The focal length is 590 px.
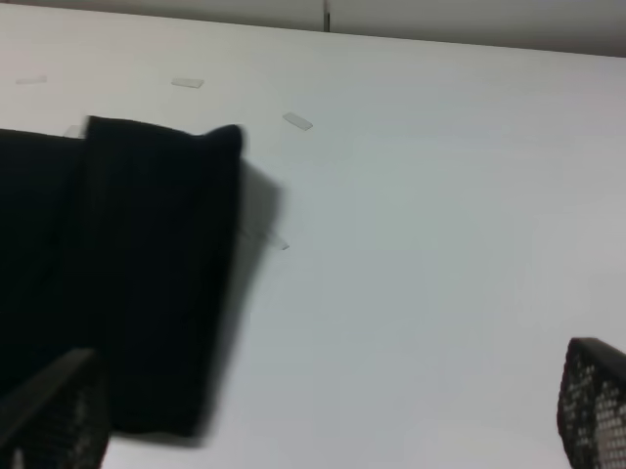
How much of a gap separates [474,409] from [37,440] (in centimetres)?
32.5

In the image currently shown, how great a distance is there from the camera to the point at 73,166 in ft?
1.66

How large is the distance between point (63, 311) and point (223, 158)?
17.7 centimetres

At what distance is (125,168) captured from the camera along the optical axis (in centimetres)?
48.7

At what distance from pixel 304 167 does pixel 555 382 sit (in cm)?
27.3

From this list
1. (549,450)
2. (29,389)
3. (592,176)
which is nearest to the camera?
(29,389)

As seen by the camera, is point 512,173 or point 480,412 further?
point 512,173

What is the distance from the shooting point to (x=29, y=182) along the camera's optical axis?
494 millimetres

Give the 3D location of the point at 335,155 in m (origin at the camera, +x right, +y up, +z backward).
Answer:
(0.018, 0.073, -0.551)

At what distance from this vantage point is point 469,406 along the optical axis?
1.246ft

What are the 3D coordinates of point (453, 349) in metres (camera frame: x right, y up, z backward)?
(0.094, -0.078, -0.408)

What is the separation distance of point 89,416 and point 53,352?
0.31m

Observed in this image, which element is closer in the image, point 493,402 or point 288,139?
point 493,402

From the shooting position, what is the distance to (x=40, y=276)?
0.43 metres

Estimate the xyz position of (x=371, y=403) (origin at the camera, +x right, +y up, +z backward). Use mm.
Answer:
(36, -108, -383)

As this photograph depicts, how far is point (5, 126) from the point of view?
0.58 metres

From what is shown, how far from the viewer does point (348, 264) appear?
462mm

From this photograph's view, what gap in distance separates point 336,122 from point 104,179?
0.23m

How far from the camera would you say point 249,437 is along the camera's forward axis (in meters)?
0.37

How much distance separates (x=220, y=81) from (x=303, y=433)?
39.9 cm

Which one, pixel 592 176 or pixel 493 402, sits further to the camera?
pixel 592 176

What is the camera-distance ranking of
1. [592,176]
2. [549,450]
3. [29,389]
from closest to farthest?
[29,389] → [549,450] → [592,176]

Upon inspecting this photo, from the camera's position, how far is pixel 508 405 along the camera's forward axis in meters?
0.38
